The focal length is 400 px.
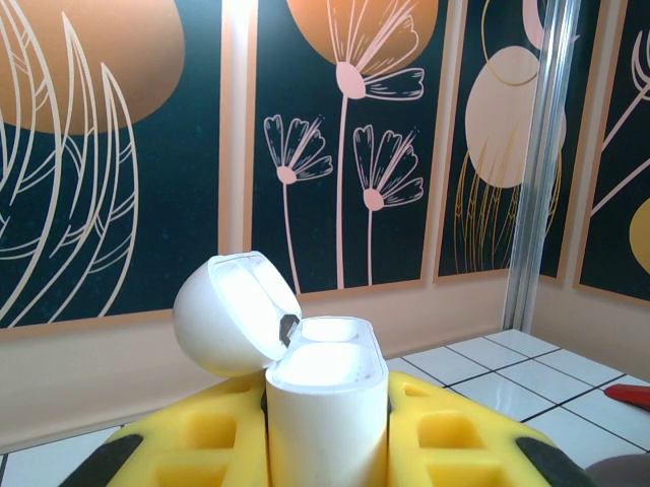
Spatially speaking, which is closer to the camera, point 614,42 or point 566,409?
point 566,409

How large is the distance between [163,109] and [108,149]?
0.073m

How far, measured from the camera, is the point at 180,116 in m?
0.447

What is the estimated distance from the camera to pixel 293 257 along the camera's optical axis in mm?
554

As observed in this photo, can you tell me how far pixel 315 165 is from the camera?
54.6cm

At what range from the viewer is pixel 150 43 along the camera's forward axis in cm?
41.9

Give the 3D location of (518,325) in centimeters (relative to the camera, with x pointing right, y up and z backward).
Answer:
(40.6, -16.5, -83.0)

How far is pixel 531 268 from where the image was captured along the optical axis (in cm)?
80.3

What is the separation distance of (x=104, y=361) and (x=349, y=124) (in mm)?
430

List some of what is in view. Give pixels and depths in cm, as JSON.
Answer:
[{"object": "case", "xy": [327, 406], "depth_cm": 6.1}]

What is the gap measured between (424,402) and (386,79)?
57.6 centimetres

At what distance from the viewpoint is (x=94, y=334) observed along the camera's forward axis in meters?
0.443

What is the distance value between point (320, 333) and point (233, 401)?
23 millimetres

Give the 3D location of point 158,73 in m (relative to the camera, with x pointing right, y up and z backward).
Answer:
(-0.176, 0.185, -0.428)

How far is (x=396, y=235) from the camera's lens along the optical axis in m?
0.645

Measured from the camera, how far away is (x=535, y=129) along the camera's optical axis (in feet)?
2.534

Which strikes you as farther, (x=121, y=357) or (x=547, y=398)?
(x=547, y=398)

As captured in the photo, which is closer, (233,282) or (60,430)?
(233,282)
